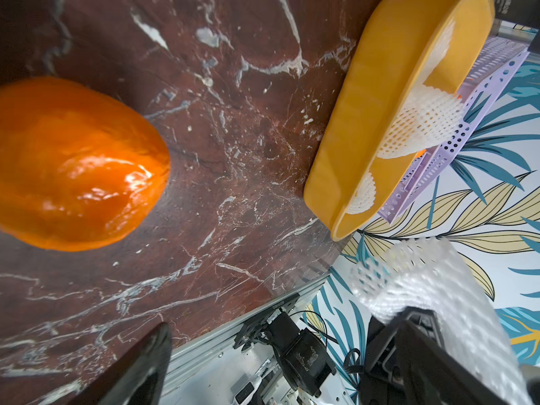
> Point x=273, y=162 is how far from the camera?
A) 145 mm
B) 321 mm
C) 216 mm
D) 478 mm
C
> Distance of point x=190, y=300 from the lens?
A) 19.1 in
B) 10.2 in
B
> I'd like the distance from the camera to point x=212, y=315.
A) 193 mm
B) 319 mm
B
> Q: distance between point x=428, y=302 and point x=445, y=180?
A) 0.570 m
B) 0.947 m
A
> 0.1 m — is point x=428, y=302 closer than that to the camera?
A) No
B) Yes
A
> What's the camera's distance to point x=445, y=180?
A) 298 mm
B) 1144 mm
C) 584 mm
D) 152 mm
C
